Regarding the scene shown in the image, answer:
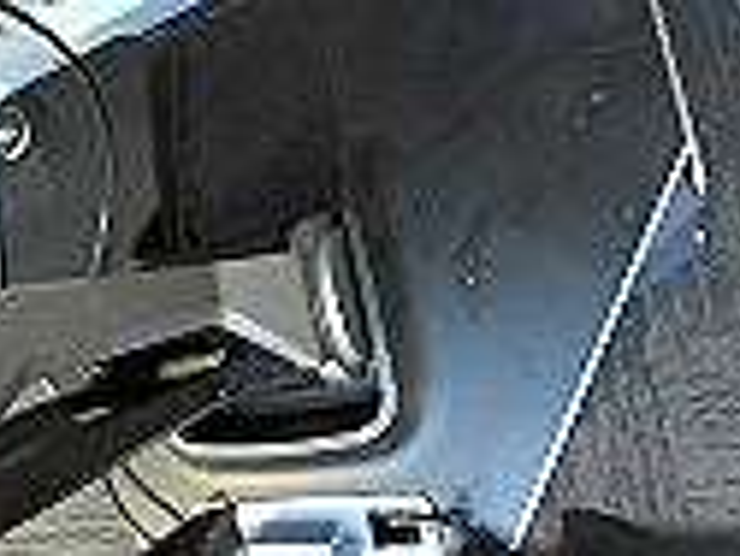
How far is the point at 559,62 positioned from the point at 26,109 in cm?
54.3

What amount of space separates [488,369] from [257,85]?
1.138 ft

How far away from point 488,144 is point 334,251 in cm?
14.9

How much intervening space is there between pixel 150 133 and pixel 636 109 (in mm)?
423

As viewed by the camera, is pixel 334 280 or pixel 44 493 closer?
pixel 44 493

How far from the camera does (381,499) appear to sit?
0.42 meters

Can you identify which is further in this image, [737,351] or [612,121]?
[737,351]

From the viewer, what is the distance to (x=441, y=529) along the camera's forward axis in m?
0.41

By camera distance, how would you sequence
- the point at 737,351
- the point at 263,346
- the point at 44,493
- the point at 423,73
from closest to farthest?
the point at 44,493, the point at 263,346, the point at 423,73, the point at 737,351

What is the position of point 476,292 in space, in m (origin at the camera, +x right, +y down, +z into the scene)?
(0.080, 0.011, 0.406)

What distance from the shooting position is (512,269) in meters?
0.40

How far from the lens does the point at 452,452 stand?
40.7 cm

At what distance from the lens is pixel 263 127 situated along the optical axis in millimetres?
499

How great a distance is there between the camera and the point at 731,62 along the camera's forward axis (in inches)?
24.60

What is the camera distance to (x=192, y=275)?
251 mm

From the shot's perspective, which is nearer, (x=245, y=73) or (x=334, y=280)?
(x=334, y=280)

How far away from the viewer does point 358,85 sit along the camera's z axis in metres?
0.44

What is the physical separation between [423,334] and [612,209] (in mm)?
162

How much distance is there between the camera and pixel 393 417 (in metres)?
0.42

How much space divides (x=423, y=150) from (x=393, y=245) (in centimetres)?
7.9

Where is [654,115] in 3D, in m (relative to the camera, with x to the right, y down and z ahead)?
(0.197, -0.114, 0.382)

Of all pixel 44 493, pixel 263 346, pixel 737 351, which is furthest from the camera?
pixel 737 351

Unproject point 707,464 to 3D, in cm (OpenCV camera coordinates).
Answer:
(40.6, 22.7, 66.5)
